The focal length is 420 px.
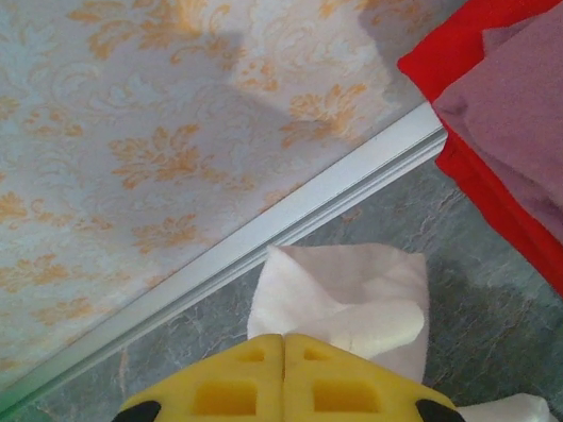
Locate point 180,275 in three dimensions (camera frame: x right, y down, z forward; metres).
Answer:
(-0.084, 0.054, 0.348)

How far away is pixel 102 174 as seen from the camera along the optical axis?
0.716 ft

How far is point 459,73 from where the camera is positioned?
0.534 feet

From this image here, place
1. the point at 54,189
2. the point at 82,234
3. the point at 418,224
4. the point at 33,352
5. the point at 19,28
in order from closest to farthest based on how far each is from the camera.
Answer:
the point at 19,28 → the point at 54,189 → the point at 418,224 → the point at 82,234 → the point at 33,352

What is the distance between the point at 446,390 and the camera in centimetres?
21.6

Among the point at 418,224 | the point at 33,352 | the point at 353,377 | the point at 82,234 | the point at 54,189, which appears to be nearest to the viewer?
the point at 353,377

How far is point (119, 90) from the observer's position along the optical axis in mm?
174

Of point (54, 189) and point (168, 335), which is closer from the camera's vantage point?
point (54, 189)

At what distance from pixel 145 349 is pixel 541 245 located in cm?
30.7

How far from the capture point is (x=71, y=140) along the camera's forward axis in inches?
7.47

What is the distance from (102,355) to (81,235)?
0.175 metres

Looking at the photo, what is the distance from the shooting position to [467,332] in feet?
0.702

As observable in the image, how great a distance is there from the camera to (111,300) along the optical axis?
37.5 centimetres

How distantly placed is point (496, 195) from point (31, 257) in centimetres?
27.1

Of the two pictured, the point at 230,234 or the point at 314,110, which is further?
the point at 230,234

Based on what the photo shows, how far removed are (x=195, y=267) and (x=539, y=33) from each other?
0.277m

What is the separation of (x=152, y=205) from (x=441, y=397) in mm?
225

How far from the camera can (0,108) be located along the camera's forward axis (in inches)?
6.35

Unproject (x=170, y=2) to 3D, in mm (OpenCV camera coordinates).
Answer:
(-40, -75, 147)

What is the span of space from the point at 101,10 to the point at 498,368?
232mm

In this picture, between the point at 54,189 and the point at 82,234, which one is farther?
the point at 82,234

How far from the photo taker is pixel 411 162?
9.64 inches

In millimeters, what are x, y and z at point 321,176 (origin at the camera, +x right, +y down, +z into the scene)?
(28, -23, 282)
